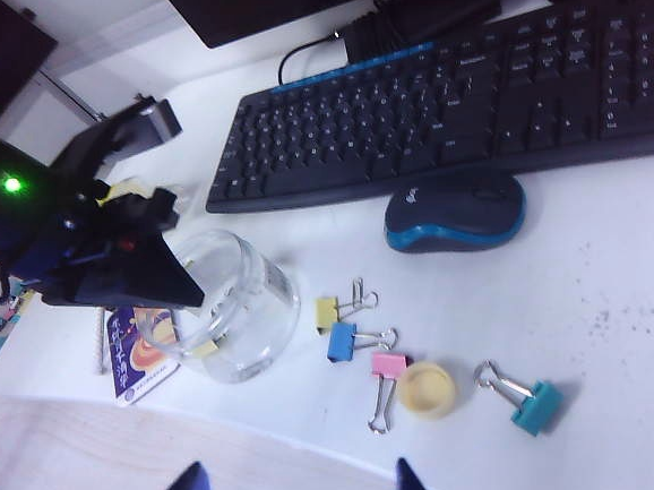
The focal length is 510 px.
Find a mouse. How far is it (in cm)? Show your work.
Pixel: (458, 211)
Edge pixels: (384, 213), (525, 210)
Span in pixels = √((525 - 384)² + (213 - 210)²) = 141 px
True span ≈ 9.3 cm
Depth = focal length × true span / span in pixels = 510 × 9.3 / 141 = 33.6 cm
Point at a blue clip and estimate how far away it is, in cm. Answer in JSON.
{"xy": [343, 342], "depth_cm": 35.0}
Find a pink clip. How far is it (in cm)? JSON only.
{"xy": [388, 363], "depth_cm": 32.1}
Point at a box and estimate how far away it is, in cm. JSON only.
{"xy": [227, 308], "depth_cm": 35.0}
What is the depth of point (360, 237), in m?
0.408
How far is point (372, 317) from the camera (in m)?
0.359
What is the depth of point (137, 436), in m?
0.501
